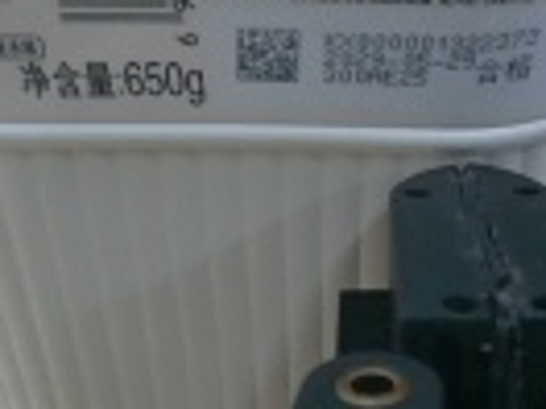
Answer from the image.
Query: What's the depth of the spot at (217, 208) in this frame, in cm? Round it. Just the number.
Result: 12
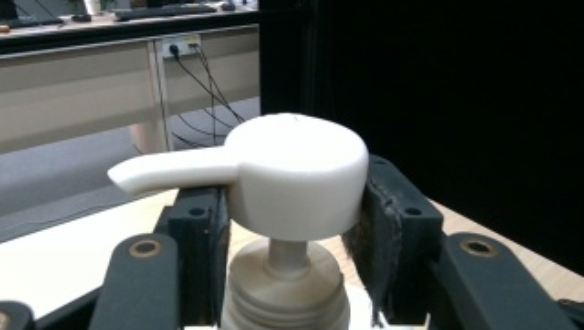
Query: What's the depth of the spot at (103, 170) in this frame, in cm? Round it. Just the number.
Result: 196
